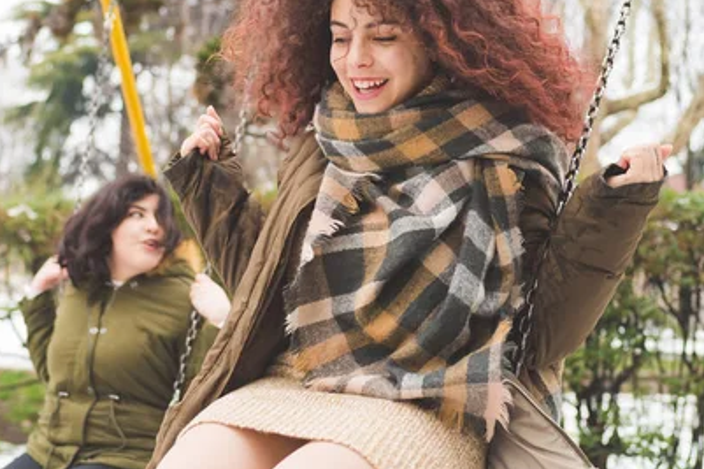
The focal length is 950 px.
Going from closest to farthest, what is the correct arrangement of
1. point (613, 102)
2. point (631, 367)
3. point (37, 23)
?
1. point (631, 367)
2. point (613, 102)
3. point (37, 23)

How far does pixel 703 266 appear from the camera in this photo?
4.19 m

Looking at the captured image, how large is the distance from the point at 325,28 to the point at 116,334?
111cm

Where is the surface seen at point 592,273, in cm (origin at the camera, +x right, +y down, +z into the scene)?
(43, 7, 171)

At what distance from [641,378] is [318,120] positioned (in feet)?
9.61

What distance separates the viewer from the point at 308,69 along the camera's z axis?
2240 mm

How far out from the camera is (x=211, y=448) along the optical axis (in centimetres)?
169

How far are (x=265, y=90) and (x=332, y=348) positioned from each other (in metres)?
0.77

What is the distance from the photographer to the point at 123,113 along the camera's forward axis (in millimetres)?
15517

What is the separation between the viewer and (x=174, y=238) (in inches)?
114

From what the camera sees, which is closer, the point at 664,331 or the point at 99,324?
the point at 99,324

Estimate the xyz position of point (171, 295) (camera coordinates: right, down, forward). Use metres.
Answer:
(-0.54, 0.18, 2.85)

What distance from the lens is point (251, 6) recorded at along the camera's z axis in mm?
2297

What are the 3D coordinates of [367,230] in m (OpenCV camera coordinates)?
(0.03, -0.01, 1.80)

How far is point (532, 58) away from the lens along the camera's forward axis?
1.91 metres

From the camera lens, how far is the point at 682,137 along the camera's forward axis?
238 inches

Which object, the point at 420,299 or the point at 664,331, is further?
the point at 664,331

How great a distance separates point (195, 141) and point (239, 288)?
41 cm

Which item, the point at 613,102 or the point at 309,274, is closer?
the point at 309,274

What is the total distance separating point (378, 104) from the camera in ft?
6.22

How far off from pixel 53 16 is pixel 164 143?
5.08 metres

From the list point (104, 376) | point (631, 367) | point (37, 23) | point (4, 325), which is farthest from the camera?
point (37, 23)

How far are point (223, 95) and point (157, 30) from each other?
7868 millimetres
